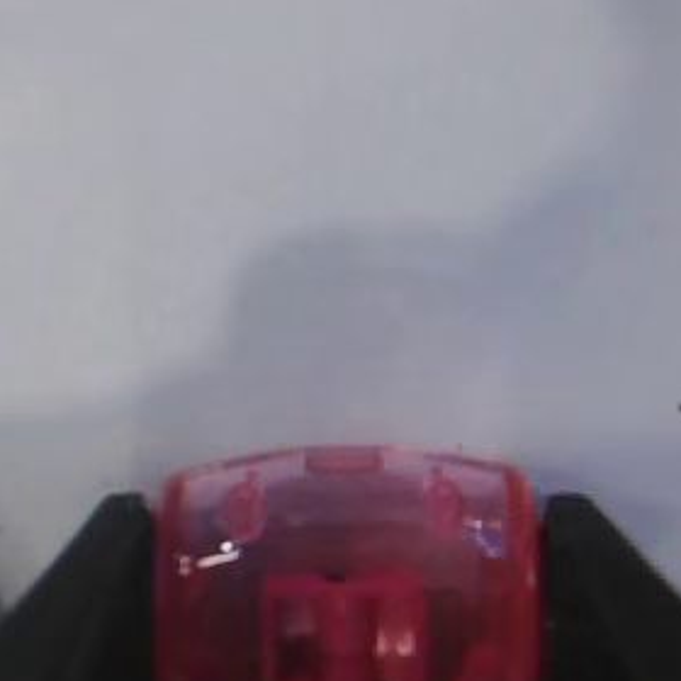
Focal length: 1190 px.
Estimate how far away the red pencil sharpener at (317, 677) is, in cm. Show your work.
Actual span ≈ 3.4 cm
Opposite edges: (156, 677), (538, 677)
Span in pixels = 538 - 156 = 382 px
Depth = focal length · actual span / span in pixels = 1190 · 3.4 / 382 = 10.6 cm
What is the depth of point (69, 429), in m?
0.125
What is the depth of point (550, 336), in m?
0.124
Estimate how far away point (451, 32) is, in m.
0.123
